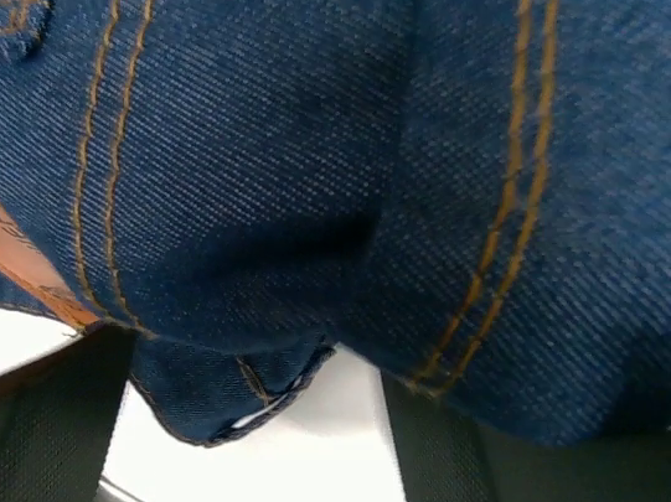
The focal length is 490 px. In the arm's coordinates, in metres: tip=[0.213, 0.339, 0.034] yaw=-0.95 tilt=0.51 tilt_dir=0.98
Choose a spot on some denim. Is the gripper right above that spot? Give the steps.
Denim: at (251, 211)
Going straight down, the gripper lands at: (253, 323)
Error right in the picture ≈ 0.015 m
Error up in the picture ≈ 0.054 m
Picture right, in the arm's axes = (cos(yaw), sin(yaw)) = (cos(-0.95), sin(-0.95)) = (0.582, -0.813)
Picture up, in the arm's axes = (-sin(yaw), cos(yaw)) = (0.813, 0.582)
Move = error right × picture right + error up × picture up = 0.015 × (0.582, -0.813) + 0.054 × (0.813, 0.582) = (0.053, 0.019) m
Goal = tip + move = (0.213, 0.339) + (0.053, 0.019) = (0.266, 0.358) m
Distance to move = √(0.053² + 0.019²) = 0.056 m
Lined up (within 0.02 m)? 0.056 ≥ 0.02, so no
